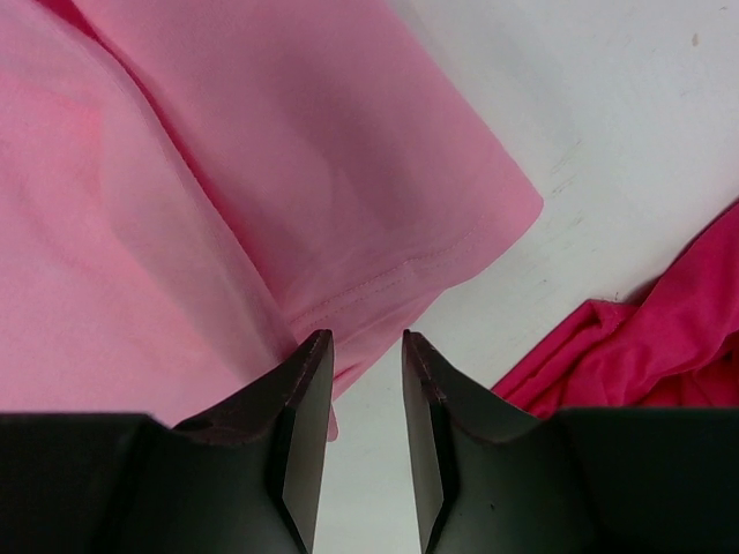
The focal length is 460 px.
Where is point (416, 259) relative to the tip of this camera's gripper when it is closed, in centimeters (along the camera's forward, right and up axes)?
(0.9, 1.8, 2.6)

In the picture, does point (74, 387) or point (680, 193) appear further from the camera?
point (680, 193)

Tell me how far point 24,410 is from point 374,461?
168mm

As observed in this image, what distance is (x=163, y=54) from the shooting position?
11.2cm

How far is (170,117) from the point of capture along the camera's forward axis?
12.1 cm

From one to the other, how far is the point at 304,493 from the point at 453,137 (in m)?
0.107

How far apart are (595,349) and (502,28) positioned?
170 mm

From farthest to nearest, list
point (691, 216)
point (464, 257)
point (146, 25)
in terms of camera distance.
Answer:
point (691, 216), point (464, 257), point (146, 25)

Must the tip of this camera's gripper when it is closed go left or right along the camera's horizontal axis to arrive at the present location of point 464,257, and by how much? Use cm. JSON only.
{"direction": "right", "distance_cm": 3.5}

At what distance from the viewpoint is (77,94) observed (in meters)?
0.112

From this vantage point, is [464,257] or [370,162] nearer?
[370,162]

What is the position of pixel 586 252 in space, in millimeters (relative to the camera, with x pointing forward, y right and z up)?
(203, 99, 10)

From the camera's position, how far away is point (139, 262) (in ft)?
0.455

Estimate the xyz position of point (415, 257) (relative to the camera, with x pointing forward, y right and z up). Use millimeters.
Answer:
(158, 17, 6)

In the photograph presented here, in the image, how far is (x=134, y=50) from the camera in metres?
0.111

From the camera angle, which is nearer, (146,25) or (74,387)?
(146,25)

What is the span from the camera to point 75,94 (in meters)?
0.112

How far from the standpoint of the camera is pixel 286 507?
0.068m

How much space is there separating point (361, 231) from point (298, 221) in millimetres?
21

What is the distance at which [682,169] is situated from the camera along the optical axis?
0.190 meters

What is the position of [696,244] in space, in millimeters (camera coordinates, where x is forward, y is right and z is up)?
(218, 160, 15)

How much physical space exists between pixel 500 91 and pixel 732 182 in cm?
13.8

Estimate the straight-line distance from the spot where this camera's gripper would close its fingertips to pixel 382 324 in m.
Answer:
0.030

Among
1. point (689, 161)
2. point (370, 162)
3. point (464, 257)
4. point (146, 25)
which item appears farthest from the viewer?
point (689, 161)

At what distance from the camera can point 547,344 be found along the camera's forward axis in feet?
0.767

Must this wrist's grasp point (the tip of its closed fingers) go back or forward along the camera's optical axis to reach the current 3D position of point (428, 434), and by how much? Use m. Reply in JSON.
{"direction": "back", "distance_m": 0.073}

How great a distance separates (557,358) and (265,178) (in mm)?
182
